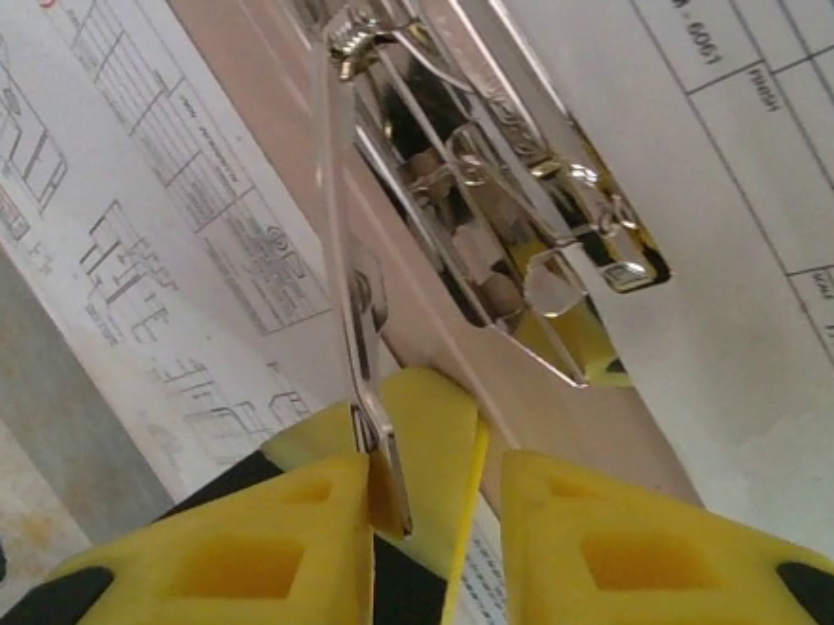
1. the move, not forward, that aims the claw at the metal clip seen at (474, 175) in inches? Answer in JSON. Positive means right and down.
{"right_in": 0.2, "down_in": -1.1}
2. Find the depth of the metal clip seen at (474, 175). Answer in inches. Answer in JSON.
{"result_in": 4.4}
